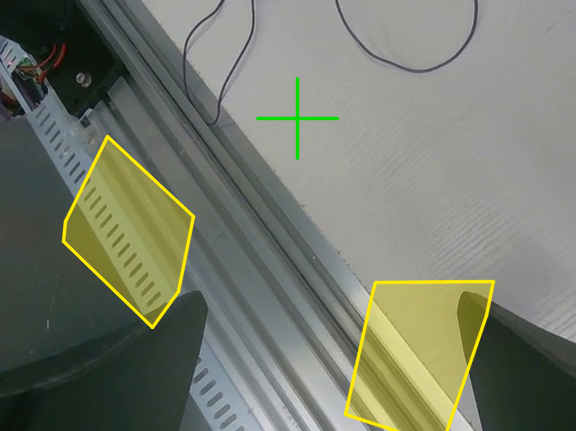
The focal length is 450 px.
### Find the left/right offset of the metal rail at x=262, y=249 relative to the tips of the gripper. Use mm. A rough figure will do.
The off-center distance of the metal rail at x=262, y=249 from the gripper centerline is 52 millimetres to the left.

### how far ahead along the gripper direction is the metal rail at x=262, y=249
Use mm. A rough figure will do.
Projected onto the approach axis, the distance from the fingertips to the metal rail at x=262, y=249 comes to 138 millimetres.

